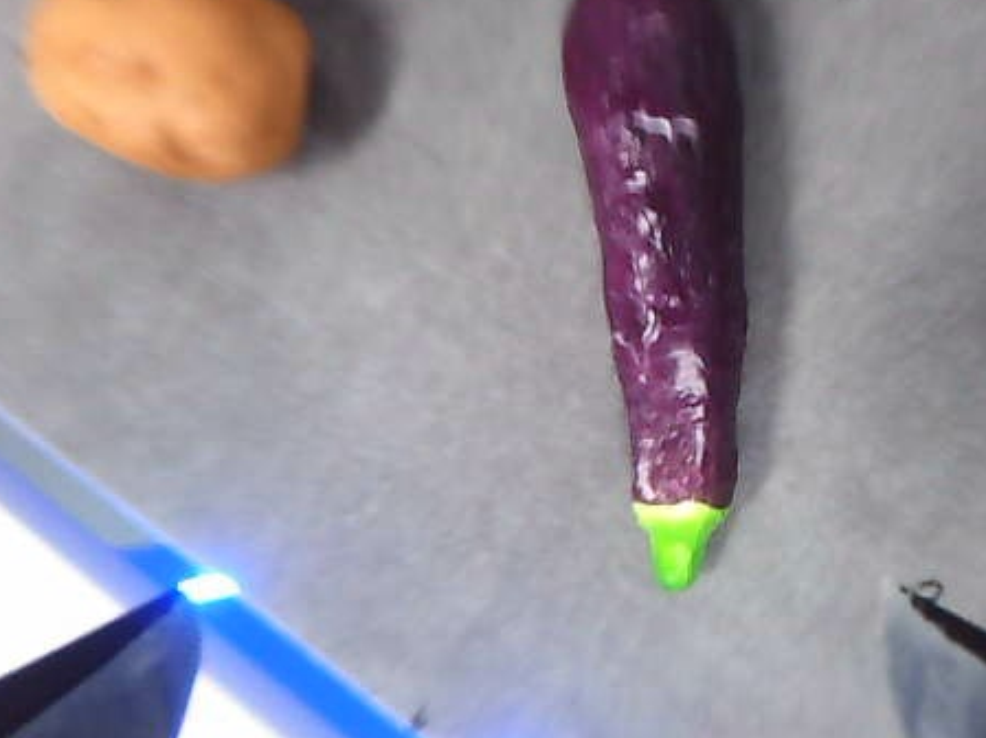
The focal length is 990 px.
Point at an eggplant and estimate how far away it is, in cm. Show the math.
Pixel: (651, 51)
Endpoints: (603, 274), (741, 257)
Apparent span = √((741 − 603)² + (274 − 257)²) = 139 px
True span ≈ 3.6 cm
Depth = focal length × true span ÷ apparent span = 990 × 3.6 ÷ 139 = 25.6 cm
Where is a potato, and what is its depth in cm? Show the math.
Pixel: (172, 62)
Endpoints: (31, 12), (304, 117)
Apparent span = √((304 − 31)² + (117 − 12)²) = 292 px
True span ≈ 8.3 cm
Depth = focal length × true span ÷ apparent span = 990 × 8.3 ÷ 292 = 28.1 cm
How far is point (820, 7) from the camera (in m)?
0.268
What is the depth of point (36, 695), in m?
0.097
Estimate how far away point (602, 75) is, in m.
0.249
